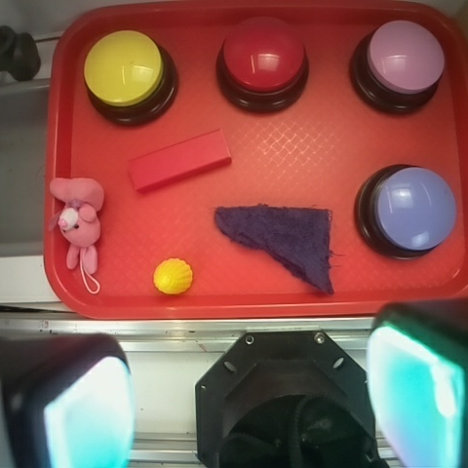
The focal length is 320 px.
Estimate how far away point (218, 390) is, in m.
0.25
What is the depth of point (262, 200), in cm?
29.9
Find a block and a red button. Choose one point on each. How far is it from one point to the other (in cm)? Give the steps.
Block: at (178, 160), depth ≈ 28.5 cm
Red button: at (262, 59), depth ≈ 28.2 cm
Difference in the image plane ≈ 11.7 cm
Depth difference = 28.5 − 28.2 = 0.3 cm
Total distance = √(difference in the image plane² + depth difference²) = √(11.7² + 0.3²) = 11.7 cm
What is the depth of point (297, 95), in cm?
30.3
